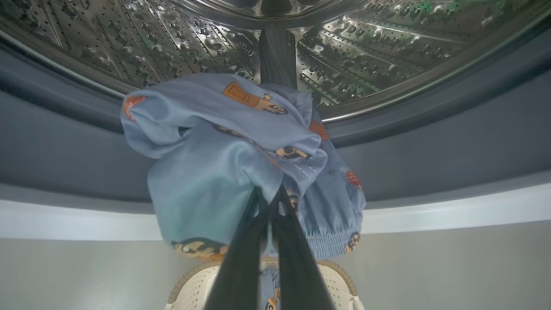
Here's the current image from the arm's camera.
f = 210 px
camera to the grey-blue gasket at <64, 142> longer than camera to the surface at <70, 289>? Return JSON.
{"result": false}
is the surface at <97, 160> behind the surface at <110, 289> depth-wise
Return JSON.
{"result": false}
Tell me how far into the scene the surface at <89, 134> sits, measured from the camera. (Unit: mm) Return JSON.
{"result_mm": 152}
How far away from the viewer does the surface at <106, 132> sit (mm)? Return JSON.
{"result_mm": 160}
